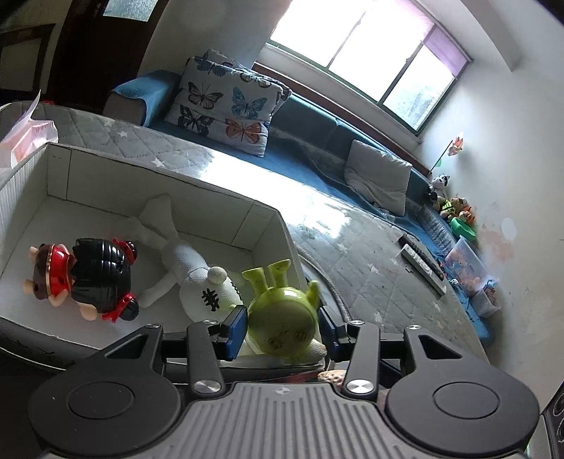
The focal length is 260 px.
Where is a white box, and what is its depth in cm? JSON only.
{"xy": [63, 195], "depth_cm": 20.6}
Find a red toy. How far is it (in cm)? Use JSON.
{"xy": [94, 273], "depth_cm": 14.5}
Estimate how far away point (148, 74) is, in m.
1.081
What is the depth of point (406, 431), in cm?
4.2
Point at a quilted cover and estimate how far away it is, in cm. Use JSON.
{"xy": [380, 290], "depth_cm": 41.8}
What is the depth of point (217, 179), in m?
0.411
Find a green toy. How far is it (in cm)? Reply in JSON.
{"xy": [282, 314], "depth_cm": 14.3}
